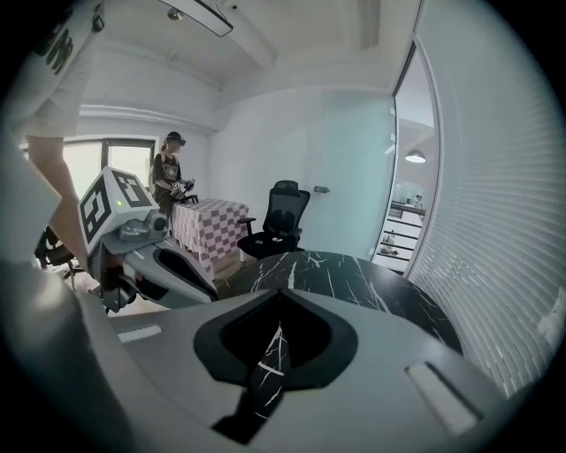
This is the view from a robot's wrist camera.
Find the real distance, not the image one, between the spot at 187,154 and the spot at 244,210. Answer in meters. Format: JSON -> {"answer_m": 2.03}
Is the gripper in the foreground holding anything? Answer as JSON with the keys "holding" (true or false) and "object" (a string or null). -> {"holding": false, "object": null}
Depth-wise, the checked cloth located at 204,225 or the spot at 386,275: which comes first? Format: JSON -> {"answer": "spot at 386,275"}
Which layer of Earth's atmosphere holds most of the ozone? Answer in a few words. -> The stratosphere
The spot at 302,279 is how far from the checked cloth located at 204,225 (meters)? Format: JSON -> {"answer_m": 1.06}
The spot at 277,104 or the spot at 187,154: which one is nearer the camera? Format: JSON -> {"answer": "spot at 277,104"}
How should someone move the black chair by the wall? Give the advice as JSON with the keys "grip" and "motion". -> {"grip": "hold the backrest or an armrest firmly", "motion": "push or pull it slowly along the floor, without tipping it"}
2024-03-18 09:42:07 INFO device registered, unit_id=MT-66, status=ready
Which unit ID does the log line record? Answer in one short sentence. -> The unit ID in the log line is MT-66.
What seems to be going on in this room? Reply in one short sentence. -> People seem to be using or testing hand-held grippers at tables in a room.
